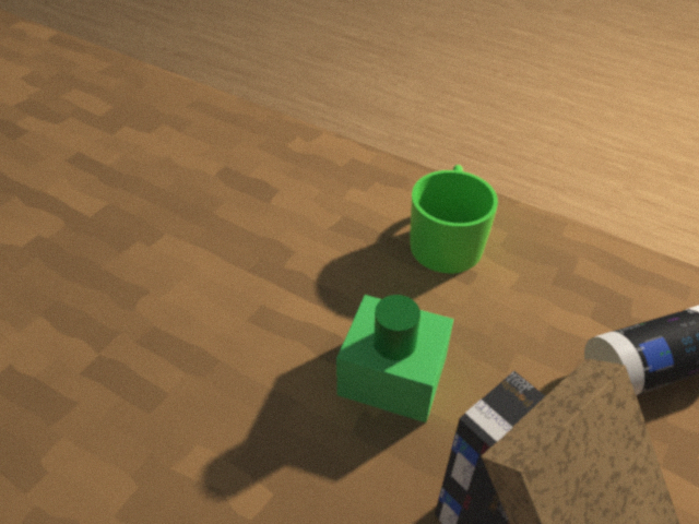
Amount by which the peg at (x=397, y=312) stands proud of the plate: 1.4 inches
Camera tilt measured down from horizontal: 47 degrees
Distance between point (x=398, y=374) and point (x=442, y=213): 8.8 inches
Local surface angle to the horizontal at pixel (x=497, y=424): 0 degrees
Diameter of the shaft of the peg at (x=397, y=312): 1.3 inches
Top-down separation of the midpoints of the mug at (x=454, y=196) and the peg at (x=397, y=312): 6.4 inches
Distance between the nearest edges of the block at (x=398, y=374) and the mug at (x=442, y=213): 3.4 inches
